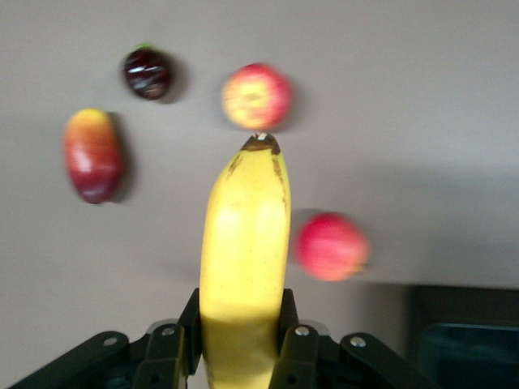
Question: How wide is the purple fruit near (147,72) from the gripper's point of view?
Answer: ~5.4 centimetres.

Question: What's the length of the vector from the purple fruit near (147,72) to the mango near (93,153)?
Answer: ~11.9 centimetres.

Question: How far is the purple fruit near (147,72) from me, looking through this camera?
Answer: ~35.6 centimetres.

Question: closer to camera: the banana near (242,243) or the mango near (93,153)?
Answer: The banana.

